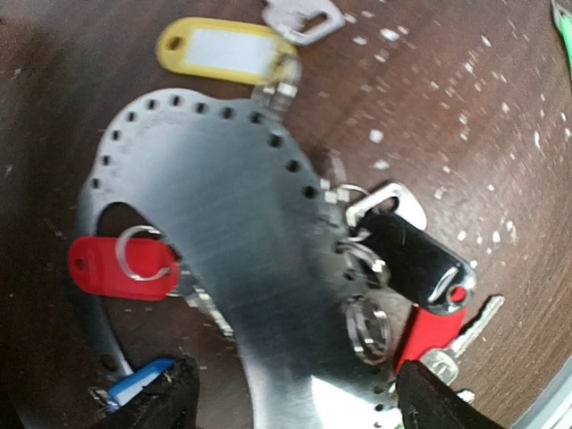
displacement to the yellow tag at 223,46, fingertip origin, gripper axes
I need it in cm. No need to be exact.
3 cm left, 10 cm up, 4 cm forward.
Horizontally speaking, is the black tag at 411,256 right of the tool tip? (yes/no)
Yes.
In the wrist view, how should the gripper be shifted to sit in line with the red tag at 121,266 in cm? No need to be exact.
6 cm left, 3 cm up.
camera image wise should i go up or down to be aiming at the black tag at 411,256
Up.
Determine if the end effector, advanced 3 cm along its pointing direction, would still be short of the black tag at 411,256. (yes/no)
No.
